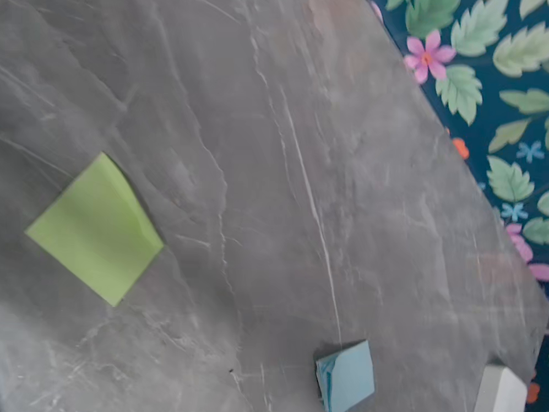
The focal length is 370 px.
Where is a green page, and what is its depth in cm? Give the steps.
Pixel: (97, 231)
Endpoints: (69, 269), (137, 199)
Size in pixels = sqrt((137 - 69)^2 + (269 - 199)^2) = 98 px
Real size: about 6.8 cm
Depth = focal length * real size / size in pixels = 370 * 6.8 / 98 = 25.7 cm
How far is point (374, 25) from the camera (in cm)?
44.1
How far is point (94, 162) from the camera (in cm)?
26.9
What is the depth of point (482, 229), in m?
0.527
